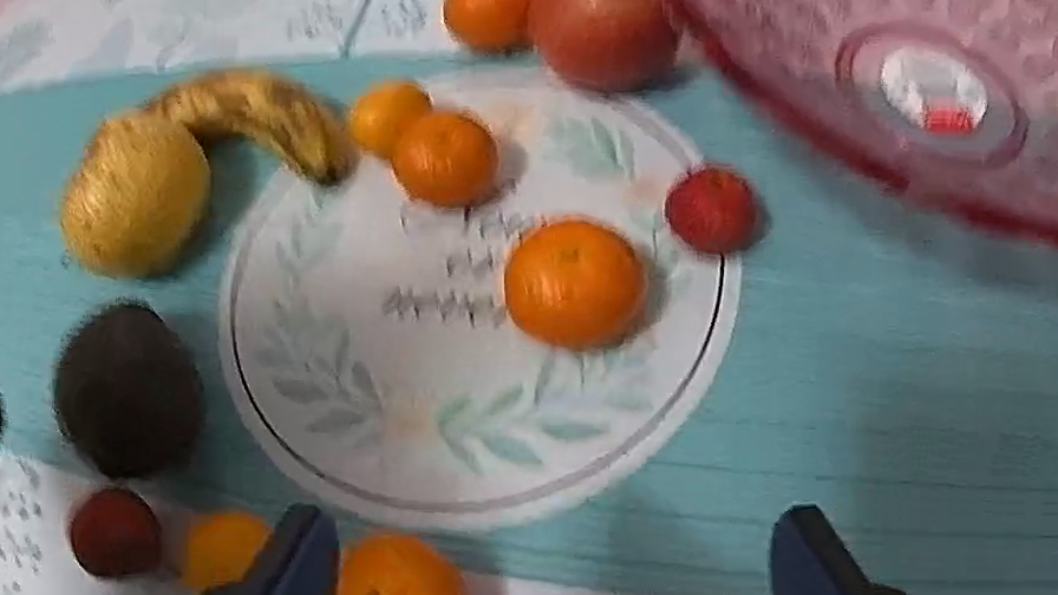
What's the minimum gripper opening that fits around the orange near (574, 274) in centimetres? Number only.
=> 4.6
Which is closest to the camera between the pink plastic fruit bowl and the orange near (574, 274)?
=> orange
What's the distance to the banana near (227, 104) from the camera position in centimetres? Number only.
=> 29.4
